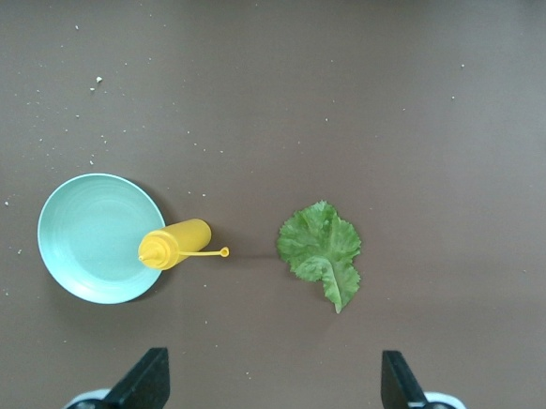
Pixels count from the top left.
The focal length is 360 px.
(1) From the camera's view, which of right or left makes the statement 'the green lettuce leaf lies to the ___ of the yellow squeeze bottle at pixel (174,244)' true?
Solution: right
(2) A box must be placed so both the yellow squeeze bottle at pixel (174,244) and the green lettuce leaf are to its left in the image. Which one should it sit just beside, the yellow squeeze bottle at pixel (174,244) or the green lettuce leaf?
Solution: the green lettuce leaf
